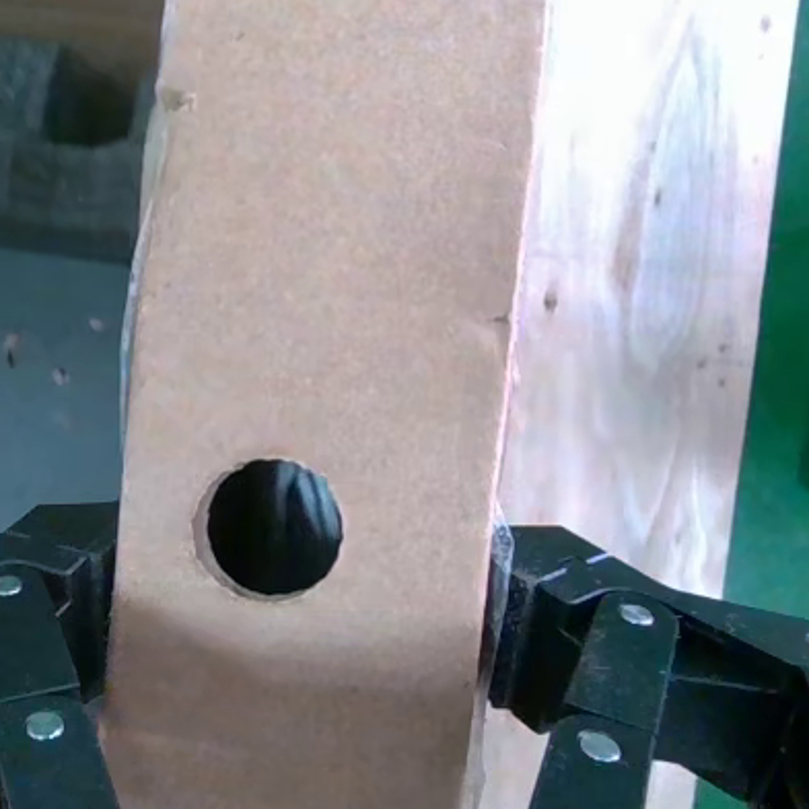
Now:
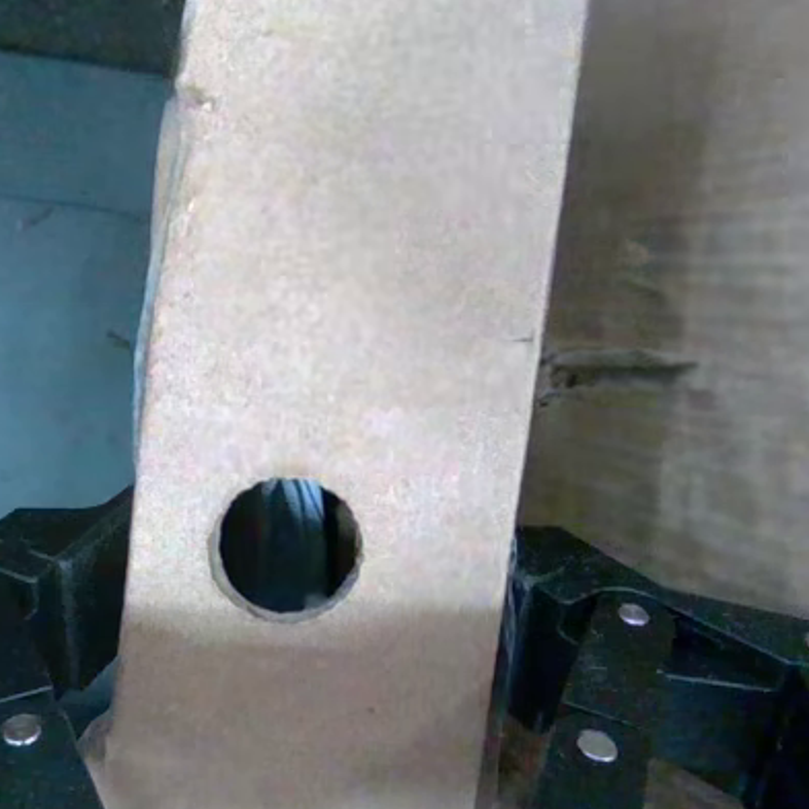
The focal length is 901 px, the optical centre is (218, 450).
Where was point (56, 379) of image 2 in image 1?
hidden
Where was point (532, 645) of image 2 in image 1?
on the gripper
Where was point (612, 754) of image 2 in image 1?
on the gripper
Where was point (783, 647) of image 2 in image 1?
on the gripper
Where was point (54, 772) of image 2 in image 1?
on the gripper
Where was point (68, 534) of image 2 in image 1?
on the gripper
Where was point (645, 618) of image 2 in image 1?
on the gripper
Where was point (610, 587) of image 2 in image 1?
on the gripper
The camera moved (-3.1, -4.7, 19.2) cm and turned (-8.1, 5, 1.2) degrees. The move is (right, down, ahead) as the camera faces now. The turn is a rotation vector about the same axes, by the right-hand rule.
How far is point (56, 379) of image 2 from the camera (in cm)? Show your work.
Same point in image 1: hidden, so can't triangulate
Depth by eye: about 27.8 cm
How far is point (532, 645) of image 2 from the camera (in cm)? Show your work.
Same point in image 1: it moves with the camera, so can't triangulate
Depth by eye: about 12.2 cm
